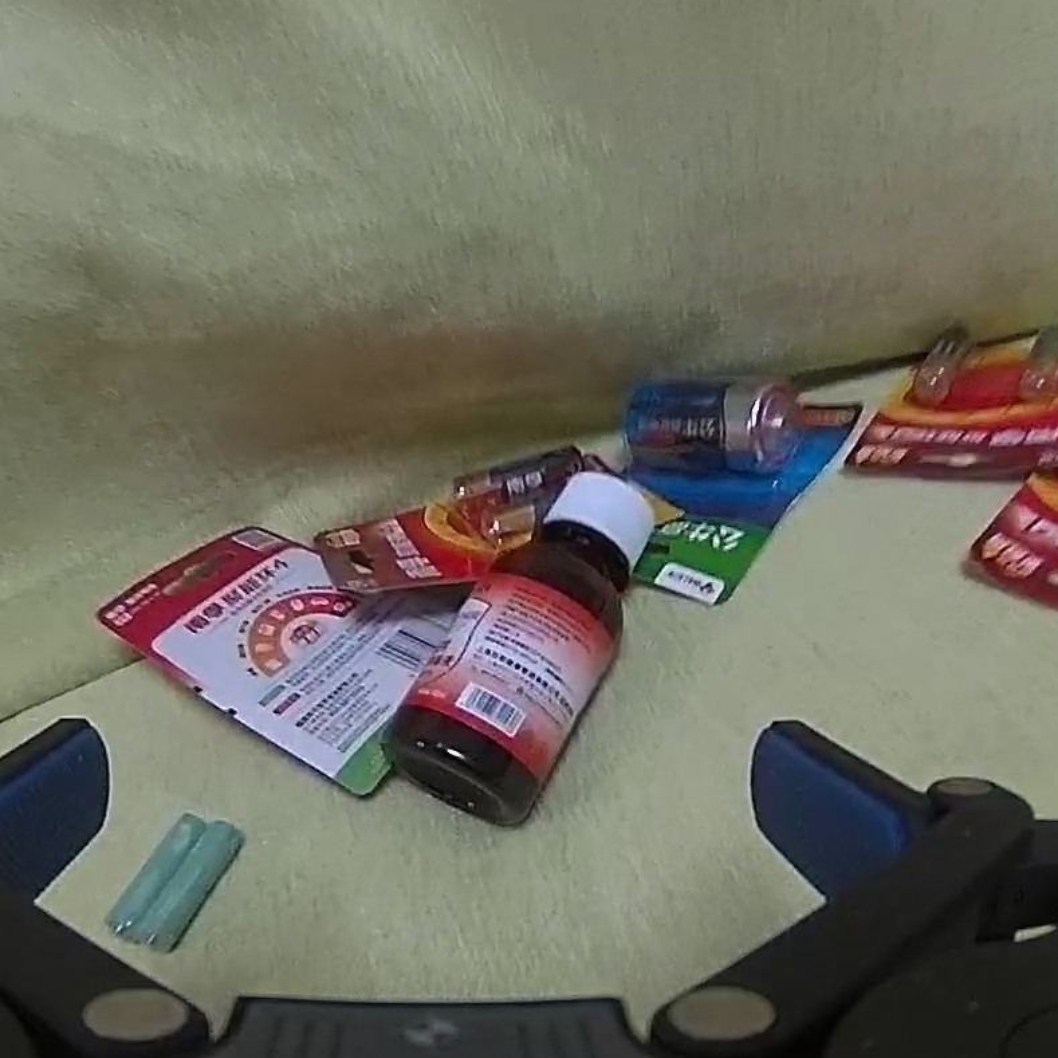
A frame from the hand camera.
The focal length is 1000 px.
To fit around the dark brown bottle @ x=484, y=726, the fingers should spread 4.3 cm.
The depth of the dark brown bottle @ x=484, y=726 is 24.7 cm.
